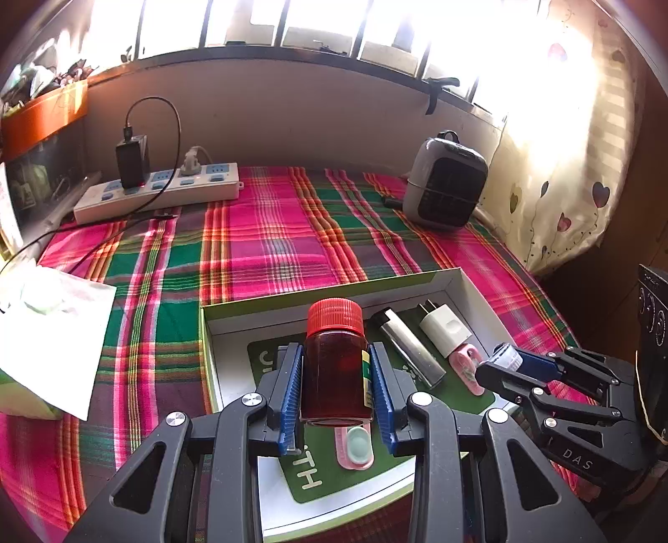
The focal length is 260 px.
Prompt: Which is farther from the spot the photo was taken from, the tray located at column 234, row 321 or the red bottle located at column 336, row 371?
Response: The tray

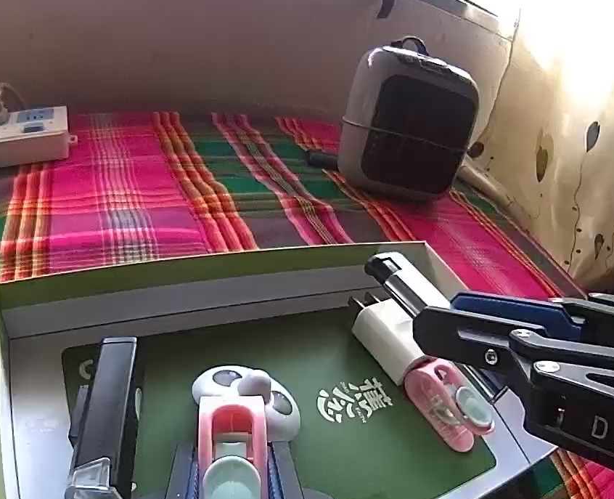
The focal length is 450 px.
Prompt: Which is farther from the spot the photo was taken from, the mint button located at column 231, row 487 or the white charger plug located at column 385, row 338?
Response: The white charger plug

